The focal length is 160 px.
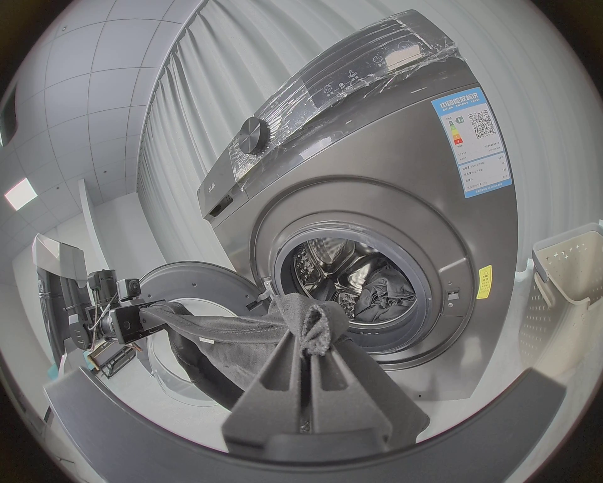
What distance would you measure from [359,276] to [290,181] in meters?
0.512

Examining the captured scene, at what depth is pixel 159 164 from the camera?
5.298 ft

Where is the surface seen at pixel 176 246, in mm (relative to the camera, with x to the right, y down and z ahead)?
(-2061, 83, 2259)

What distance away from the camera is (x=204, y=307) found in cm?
35.0

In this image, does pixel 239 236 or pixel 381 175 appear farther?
pixel 239 236

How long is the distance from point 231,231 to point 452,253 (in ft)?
1.432

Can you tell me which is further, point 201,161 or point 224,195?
point 201,161

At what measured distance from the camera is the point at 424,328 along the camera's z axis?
227 mm

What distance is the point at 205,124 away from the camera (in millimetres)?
956

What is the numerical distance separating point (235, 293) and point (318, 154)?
35.3 cm

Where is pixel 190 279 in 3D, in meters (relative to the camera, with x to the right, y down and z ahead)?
(-0.266, 0.091, 0.339)

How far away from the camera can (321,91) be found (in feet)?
0.520

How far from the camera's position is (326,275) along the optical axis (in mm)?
701

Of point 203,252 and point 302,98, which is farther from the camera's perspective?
point 203,252

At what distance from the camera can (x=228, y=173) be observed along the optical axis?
11.99 inches

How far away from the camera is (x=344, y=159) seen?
0.190 meters

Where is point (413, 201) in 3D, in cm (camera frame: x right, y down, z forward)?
(13.5, -4.8, 17.1)

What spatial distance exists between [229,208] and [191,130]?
1298mm

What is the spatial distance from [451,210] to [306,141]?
20.2 cm

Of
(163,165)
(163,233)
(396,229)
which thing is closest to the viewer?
(396,229)

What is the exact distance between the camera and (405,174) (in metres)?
0.162

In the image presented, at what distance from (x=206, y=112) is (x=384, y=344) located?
160.3cm

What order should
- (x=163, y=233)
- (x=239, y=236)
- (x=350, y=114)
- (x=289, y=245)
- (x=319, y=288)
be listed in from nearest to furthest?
(x=350, y=114)
(x=289, y=245)
(x=239, y=236)
(x=319, y=288)
(x=163, y=233)
